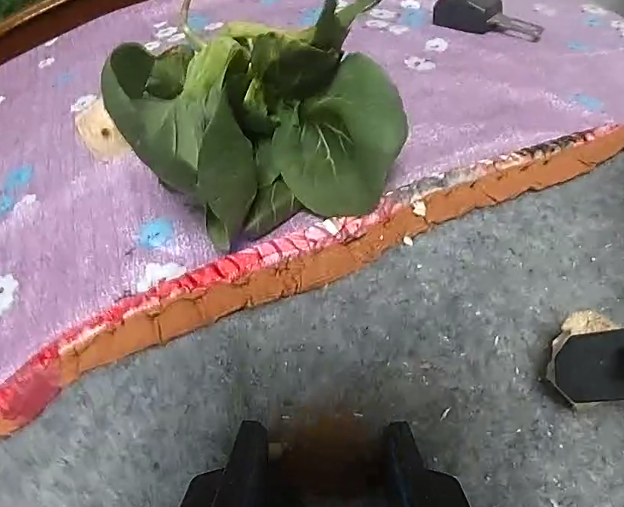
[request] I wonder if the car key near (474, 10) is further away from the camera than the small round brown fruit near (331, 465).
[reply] Yes.
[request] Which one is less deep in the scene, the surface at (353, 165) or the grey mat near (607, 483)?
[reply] The grey mat near (607, 483).
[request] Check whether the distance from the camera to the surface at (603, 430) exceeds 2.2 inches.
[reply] Yes.
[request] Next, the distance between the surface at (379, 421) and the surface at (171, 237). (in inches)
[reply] 4.7 inches.
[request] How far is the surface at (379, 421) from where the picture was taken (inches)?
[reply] 4.9 inches.
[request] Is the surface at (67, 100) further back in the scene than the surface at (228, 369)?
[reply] Yes.
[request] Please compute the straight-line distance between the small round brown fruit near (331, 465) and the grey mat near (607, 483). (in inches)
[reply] 3.3 inches.
